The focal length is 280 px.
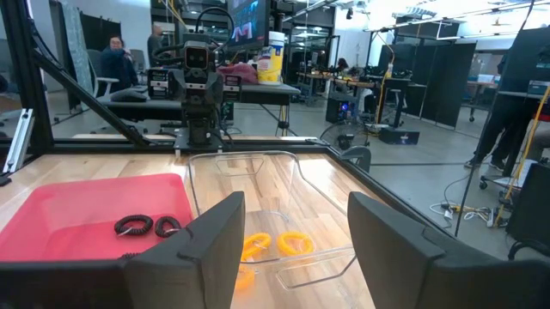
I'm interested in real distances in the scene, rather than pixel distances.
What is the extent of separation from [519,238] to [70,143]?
8.619 ft

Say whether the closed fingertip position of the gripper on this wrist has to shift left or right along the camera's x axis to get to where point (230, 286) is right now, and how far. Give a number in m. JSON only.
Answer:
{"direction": "left", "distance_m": 0.023}

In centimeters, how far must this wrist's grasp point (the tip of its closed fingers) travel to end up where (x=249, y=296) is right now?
24.5

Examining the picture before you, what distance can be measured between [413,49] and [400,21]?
552 mm

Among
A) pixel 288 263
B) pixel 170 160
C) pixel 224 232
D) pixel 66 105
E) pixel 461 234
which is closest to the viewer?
pixel 224 232

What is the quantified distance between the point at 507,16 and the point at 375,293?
609.0 cm

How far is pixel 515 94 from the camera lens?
2.502m

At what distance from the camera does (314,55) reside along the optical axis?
17.299ft

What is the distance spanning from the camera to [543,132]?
266.8 centimetres

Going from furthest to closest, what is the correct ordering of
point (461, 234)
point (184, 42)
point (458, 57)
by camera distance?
point (458, 57) > point (461, 234) > point (184, 42)

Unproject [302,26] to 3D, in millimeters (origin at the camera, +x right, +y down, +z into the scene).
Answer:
(562, -2471, 5235)

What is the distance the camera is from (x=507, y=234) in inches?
80.34

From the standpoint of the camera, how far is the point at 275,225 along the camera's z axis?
1.473 ft

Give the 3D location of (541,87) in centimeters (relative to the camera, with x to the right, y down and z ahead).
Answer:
(237.7, -61.7, 243.7)

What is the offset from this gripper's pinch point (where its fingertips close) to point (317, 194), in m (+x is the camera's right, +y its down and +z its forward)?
(0.082, 0.058, 0.459)

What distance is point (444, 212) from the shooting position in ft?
7.612

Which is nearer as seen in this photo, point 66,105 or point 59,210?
point 59,210

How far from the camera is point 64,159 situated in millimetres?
636

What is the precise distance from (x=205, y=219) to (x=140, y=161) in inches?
25.66

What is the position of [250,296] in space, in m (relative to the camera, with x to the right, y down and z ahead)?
(-0.024, 0.156, 0.309)

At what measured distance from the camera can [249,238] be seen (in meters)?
0.393

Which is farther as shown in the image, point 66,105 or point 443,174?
point 66,105

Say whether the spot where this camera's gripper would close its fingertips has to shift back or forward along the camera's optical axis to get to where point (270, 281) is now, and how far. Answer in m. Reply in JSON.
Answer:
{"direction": "forward", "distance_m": 0.224}

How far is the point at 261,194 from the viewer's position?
549mm

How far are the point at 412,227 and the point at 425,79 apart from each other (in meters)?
6.102

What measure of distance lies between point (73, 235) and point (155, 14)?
523.9 cm

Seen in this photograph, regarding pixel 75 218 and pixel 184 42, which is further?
pixel 184 42
